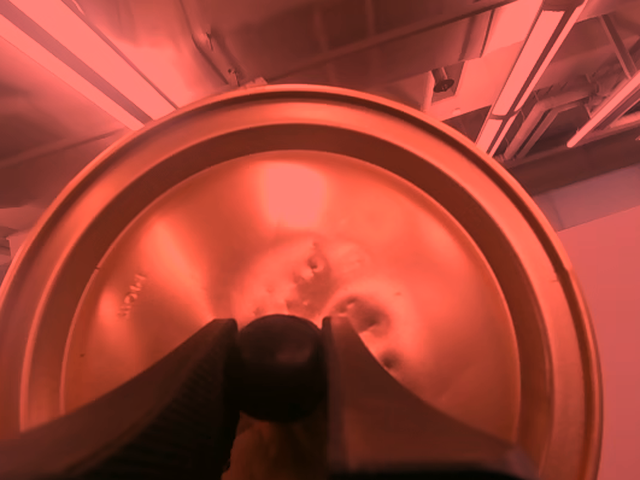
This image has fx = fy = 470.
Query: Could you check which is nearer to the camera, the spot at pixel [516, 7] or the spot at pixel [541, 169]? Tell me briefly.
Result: Closer: the spot at pixel [516, 7]
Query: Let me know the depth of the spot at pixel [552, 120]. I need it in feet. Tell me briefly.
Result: 16.5 feet from the camera.
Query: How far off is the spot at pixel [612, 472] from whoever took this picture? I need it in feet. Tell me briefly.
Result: Approximately 1.6 feet.
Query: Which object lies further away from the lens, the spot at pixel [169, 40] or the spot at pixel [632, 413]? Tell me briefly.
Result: The spot at pixel [169, 40], by depth.
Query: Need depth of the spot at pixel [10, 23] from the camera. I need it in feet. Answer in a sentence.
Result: It's about 4.6 feet away.
